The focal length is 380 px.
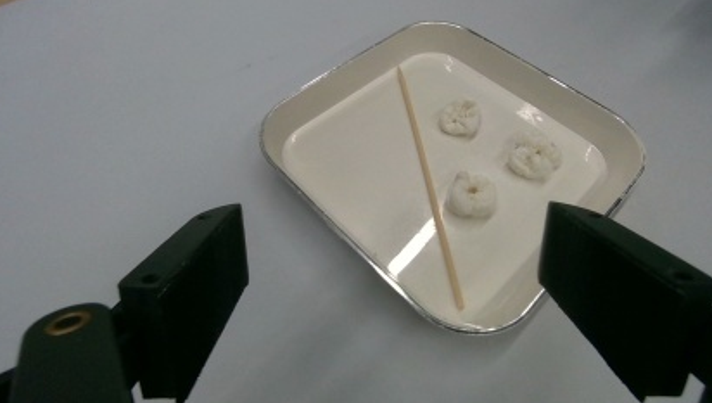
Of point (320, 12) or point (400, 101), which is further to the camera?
point (320, 12)

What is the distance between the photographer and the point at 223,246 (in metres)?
0.087

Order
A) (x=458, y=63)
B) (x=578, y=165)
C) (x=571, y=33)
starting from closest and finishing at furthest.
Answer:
(x=578, y=165)
(x=458, y=63)
(x=571, y=33)

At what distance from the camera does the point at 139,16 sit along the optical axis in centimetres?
26.5

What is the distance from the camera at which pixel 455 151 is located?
0.657 ft

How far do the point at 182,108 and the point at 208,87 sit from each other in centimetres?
2.1

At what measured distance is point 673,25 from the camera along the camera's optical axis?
266 millimetres

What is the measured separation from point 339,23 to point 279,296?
197 mm

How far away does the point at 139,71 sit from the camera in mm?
235

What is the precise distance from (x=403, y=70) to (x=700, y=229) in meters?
0.175

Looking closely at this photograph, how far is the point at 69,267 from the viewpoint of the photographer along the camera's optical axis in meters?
0.166

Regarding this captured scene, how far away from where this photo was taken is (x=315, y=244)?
174 millimetres

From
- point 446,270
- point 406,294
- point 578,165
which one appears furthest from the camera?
point 578,165

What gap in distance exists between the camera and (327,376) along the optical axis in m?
0.144

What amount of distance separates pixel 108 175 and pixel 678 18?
0.388 meters

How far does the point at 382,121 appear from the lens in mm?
212

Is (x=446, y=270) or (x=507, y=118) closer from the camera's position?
(x=446, y=270)

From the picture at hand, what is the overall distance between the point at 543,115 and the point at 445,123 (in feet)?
0.199

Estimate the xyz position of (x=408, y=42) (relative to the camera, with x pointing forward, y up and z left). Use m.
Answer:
(0.234, 0.099, -0.033)

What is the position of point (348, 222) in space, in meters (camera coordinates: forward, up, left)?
(0.178, -0.010, 0.004)

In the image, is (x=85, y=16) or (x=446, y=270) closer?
(x=446, y=270)

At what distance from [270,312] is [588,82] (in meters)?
0.232

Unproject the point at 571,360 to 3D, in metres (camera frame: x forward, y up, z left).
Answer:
(0.148, -0.063, -0.085)
